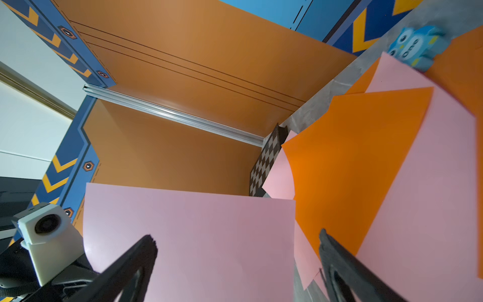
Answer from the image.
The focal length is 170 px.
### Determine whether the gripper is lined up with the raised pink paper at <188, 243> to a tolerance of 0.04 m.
no

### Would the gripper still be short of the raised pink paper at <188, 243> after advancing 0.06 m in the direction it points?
no

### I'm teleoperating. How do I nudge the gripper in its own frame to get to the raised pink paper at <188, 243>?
0.044 m left, 0.053 m down, 0.038 m forward

